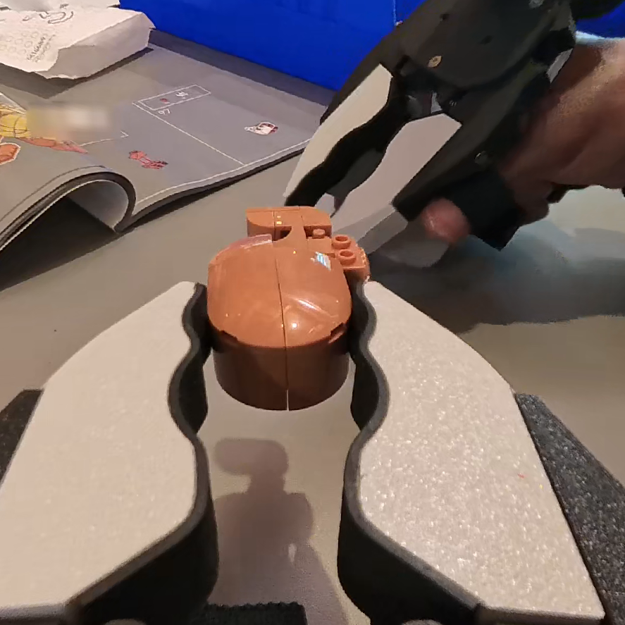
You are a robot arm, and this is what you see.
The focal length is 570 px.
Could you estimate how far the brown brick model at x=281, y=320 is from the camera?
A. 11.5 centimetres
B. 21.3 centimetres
A
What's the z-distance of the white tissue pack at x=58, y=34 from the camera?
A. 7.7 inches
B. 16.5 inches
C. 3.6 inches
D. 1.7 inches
B
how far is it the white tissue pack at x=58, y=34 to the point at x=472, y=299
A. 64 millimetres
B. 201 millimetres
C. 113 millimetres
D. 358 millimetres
D
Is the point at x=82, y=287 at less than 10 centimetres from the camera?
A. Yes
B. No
B
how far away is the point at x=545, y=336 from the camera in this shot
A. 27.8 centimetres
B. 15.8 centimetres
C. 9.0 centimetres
A
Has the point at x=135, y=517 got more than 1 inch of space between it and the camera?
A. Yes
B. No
A
